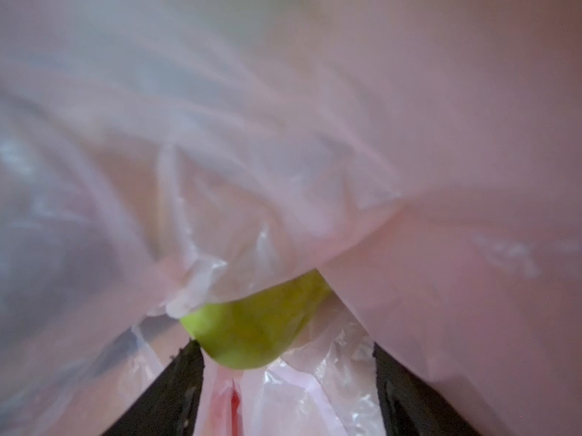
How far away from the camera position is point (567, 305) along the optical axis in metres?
0.072

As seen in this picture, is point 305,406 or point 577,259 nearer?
point 577,259

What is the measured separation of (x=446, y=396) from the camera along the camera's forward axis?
8.9cm

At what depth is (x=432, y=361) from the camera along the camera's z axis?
93 mm

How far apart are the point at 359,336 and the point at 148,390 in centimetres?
8.2

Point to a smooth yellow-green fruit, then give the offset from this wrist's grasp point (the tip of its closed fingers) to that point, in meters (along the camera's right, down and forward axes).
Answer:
[254,332], offset (-0.012, -0.007, -0.002)

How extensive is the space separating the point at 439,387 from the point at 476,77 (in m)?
0.109

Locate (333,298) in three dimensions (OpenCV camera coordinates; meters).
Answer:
(0.020, 0.036, 0.119)

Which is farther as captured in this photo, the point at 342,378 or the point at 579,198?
the point at 342,378

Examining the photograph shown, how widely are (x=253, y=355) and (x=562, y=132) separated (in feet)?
0.408

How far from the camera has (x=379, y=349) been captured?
0.296 feet

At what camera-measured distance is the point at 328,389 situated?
0.394 ft

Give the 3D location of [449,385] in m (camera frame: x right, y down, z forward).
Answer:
(0.056, 0.056, 0.089)

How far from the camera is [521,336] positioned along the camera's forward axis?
3.07 inches

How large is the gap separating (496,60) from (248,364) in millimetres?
140

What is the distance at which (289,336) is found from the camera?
101mm

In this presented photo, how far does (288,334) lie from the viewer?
100mm

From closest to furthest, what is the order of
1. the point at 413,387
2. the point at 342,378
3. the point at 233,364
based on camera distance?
the point at 413,387
the point at 233,364
the point at 342,378
